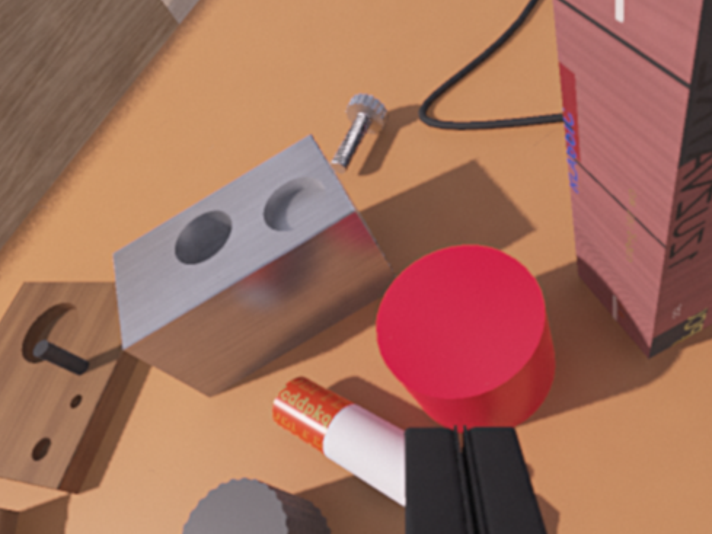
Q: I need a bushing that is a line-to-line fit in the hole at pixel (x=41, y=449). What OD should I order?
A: 0.9 cm.
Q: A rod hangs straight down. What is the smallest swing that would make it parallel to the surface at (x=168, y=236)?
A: 90 deg.
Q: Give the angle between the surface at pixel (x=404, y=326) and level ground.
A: 0 deg.
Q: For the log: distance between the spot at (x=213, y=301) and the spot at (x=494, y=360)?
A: 9.1 cm.
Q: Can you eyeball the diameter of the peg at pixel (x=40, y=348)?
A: 0.7 cm.
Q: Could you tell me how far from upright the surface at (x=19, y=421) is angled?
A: 90 deg.
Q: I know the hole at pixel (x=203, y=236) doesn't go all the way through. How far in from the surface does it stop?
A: 1.2 cm.
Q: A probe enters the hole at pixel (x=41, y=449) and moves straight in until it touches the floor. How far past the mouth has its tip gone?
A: 0.4 cm.
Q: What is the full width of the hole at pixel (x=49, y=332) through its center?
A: 3.1 cm.
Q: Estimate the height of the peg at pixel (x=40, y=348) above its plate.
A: 2.0 cm.
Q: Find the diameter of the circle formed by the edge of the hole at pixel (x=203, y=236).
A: 2.3 cm.
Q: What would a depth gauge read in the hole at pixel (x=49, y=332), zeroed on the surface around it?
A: 0.7 cm.
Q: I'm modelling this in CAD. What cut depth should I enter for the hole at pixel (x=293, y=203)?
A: 0.5 cm.
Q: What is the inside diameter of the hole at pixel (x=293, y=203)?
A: 2.3 cm.
